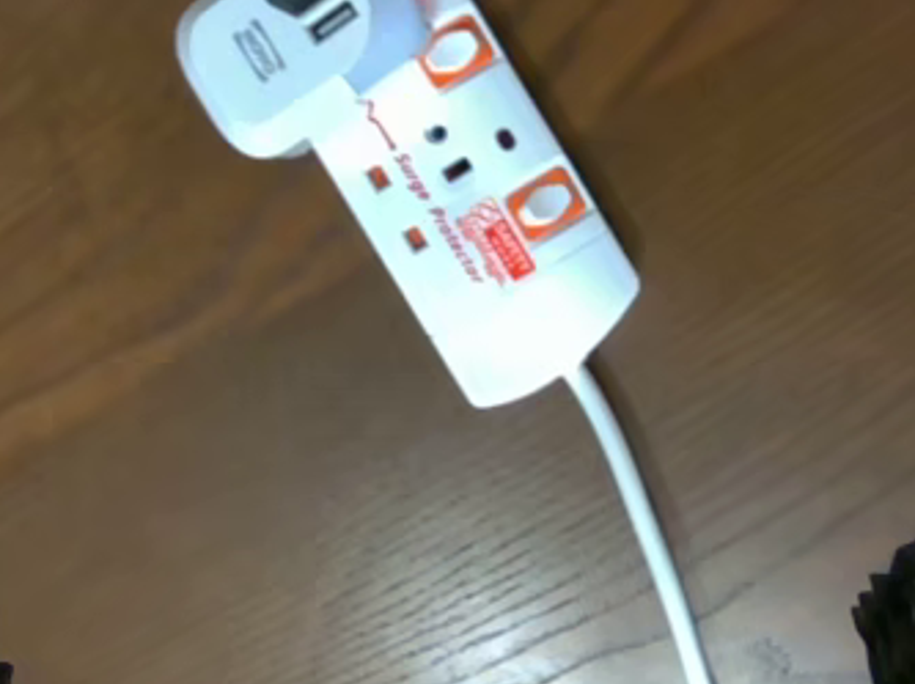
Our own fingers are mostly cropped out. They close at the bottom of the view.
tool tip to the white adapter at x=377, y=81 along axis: 0.185 meters
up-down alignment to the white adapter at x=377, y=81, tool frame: 0.030 meters up
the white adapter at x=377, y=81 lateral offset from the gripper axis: 0.006 meters to the left
